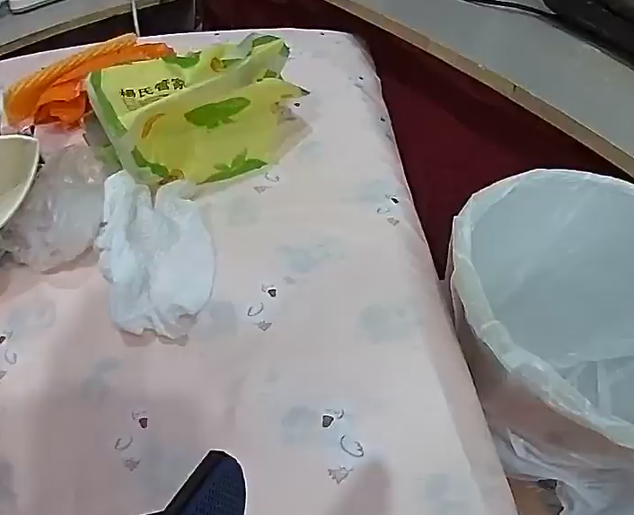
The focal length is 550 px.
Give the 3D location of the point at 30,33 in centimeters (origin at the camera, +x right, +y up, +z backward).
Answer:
(-44.0, 32.2, -69.0)

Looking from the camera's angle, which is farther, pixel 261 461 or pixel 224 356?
pixel 224 356

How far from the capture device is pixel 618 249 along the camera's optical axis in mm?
412

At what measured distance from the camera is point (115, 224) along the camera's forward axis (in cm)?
32.8

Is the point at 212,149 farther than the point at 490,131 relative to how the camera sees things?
No

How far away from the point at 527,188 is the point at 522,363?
173 mm

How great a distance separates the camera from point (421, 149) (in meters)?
0.672

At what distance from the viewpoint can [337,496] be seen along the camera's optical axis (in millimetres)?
231

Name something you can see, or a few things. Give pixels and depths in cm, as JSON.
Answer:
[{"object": "curved counter", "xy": [559, 58], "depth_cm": 53.0}]

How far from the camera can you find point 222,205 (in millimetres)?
373

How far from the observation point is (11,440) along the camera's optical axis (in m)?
0.247

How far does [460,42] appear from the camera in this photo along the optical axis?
0.533 meters

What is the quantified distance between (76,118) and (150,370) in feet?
0.884

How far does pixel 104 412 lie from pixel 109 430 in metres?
0.011

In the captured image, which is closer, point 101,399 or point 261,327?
point 101,399

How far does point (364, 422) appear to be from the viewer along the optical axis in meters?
0.258

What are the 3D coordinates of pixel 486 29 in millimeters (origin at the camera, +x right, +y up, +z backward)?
(177, 262, -570)

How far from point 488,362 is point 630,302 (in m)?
0.229
